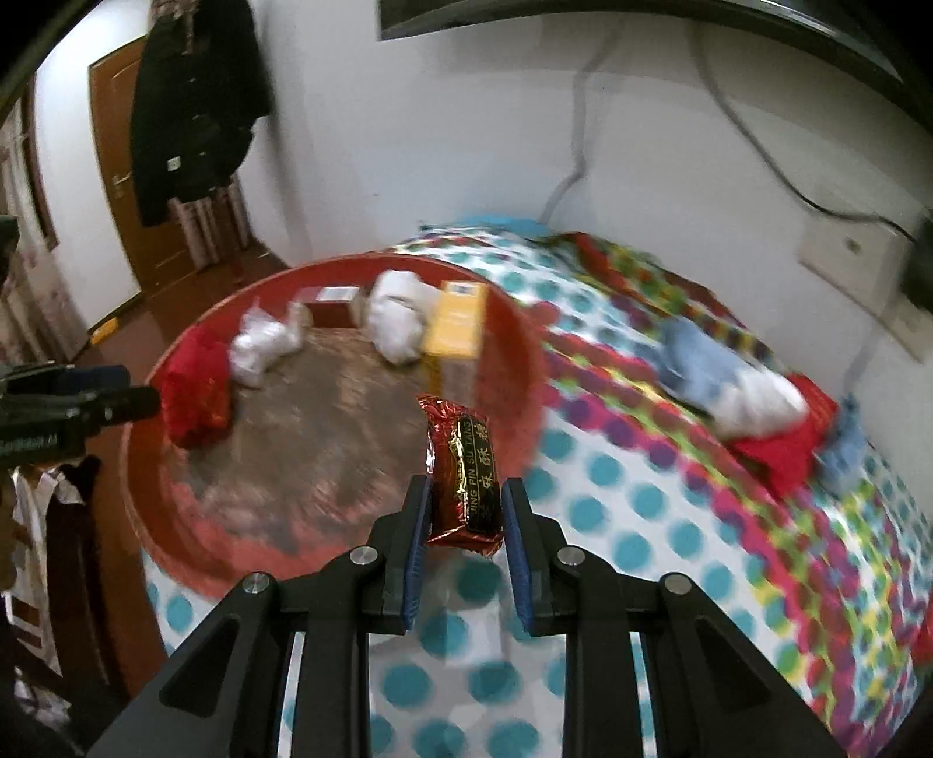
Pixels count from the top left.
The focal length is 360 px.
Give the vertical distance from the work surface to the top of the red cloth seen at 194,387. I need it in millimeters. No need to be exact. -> 61
